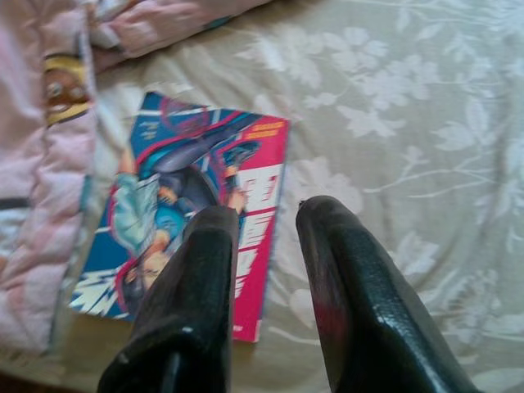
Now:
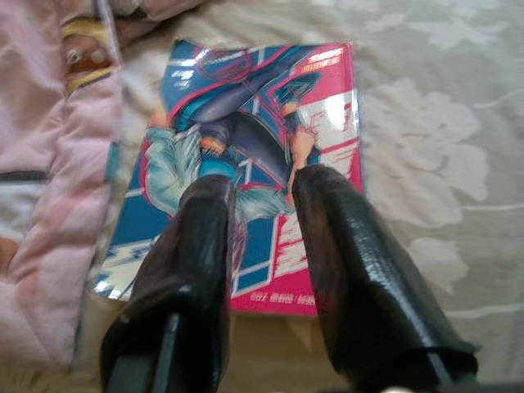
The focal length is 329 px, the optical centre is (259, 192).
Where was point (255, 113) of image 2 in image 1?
[203, 171]
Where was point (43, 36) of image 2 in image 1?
[25, 61]
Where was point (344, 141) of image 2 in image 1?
[265, 208]
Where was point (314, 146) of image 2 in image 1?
[243, 208]
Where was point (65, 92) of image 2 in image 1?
[45, 121]
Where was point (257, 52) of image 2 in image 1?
[214, 112]
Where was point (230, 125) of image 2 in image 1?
[183, 179]
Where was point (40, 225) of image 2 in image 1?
[26, 247]
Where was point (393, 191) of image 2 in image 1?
[291, 251]
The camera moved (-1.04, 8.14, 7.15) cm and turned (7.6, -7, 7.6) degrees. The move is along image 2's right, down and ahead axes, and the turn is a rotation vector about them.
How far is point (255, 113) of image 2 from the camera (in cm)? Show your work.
Same point in image 1: (203, 171)
Lens distortion: small
With the camera's turn undone = (203, 171) rotated by (-7.6, 7, -7.6) degrees = (244, 219)
Parallax in y = 219 − 113 = 106 px
Pixels from centre = 219 − 192 = 27 px
Depth = (focal length × move down − pixels from centre × move ahead) ÷ parallax = (329 × 8.14 − 27 × 7.15) ÷ 106 = (2678.06 − 193.05) ÷ 106 = 2485.01 ÷ 106 = 23.4 cm
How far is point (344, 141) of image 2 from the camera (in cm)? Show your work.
Same point in image 1: (265, 208)
Lens distortion: small
With the camera's turn undone = (265, 208) rotated by (-7.6, 7, -7.6) degrees = (311, 249)
Parallax in y = 249 − 141 = 108 px
Pixels from centre = 249 − 192 = 57 px
Depth = (focal length × move down − pixels from centre × move ahead) ÷ parallax = (329 × 8.14 − 57 × 7.15) ÷ 108 = (2678.06 − 407.55) ÷ 108 = 2270.51 ÷ 108 = 21.0 cm
